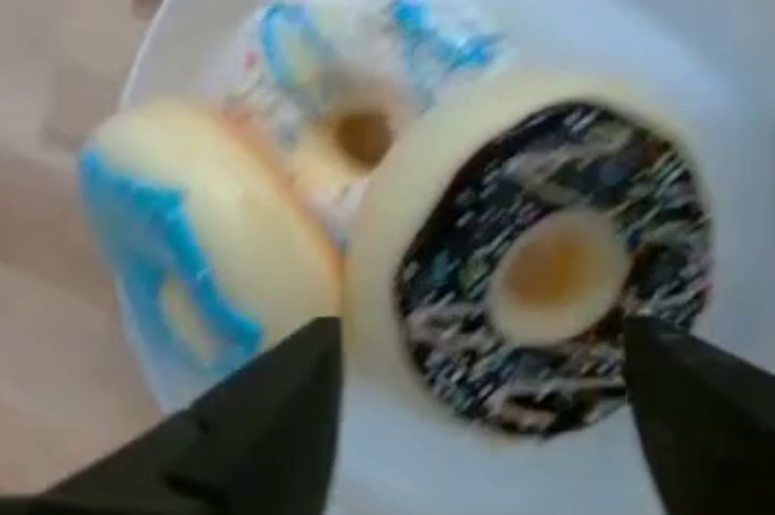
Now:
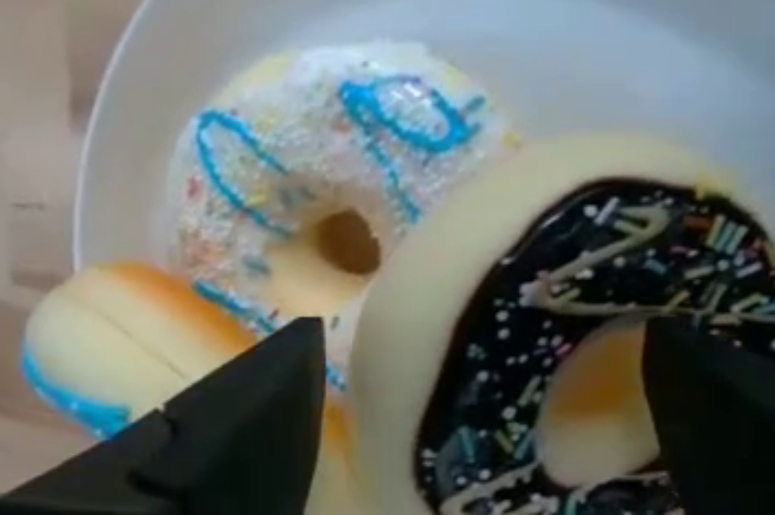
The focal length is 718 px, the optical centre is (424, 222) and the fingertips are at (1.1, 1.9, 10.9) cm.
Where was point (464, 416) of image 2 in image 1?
[447, 242]
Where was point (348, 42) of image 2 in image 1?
out of view
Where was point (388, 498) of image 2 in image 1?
[368, 301]
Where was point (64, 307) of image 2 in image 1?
[135, 119]
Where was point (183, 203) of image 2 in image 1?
[239, 72]
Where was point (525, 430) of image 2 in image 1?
[485, 273]
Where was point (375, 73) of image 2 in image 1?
out of view
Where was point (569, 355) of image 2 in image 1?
[533, 224]
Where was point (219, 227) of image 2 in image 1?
[264, 96]
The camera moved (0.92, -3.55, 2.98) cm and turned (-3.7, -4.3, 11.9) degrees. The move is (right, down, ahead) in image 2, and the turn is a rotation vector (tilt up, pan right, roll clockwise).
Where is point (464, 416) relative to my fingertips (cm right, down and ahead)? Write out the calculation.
Match in image 1: (447, 242)
Lens distortion: small
With the camera's turn undone = (447, 242) rotated by (3.7, 4.3, -11.9) degrees = (500, 185)
Disparity in y = 185 - 416 = -231 px
Pixels from centre = 185 - 222 = -37 px
Depth = (focal length · move down - pixels from centre · move ahead) / disparity = (718 · (-3.55) - (-37) · 2.98) / (-231) = (-2548.9 - (-110.26)) / (-231) = -2438.64 / (-231) = 10.6 cm
Right of the camera = (x - centre x) · depth / focal length = (464 - 424) · 10.6 / 718 = 0.6 cm
Down from the camera = (y - centre y) · depth / focal length = (416 - 222) · 10.6 / 718 = 2.9 cm
From the fingertips = (right, down, depth) - fingertips = (0.6, 2.9, 10.6) - (1.1, 1.9, 10.9) = (-0.5, 1.0, -0.3) cm
Between the fingers? yes
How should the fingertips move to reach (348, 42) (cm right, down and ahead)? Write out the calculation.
Match in image 1: out of view, so can't triangulate
Estimated depth ≈ 15.8 cm
Right of the camera = (x - centre x) · depth / focal length = (348 - 424) · 15.8 / 718 = -1.7 cm
Down from the camera = (y - centre y) · depth / focal length = (42 - 222) · 15.8 / 718 = -4.0 cm
From the fingertips = (right, down, depth) - fingertips = (-1.7, -4.0, 15.8) - (1.1, 1.9, 10.9) = (-2.8, -5.9, 4.9) cm
Between the fingers? no
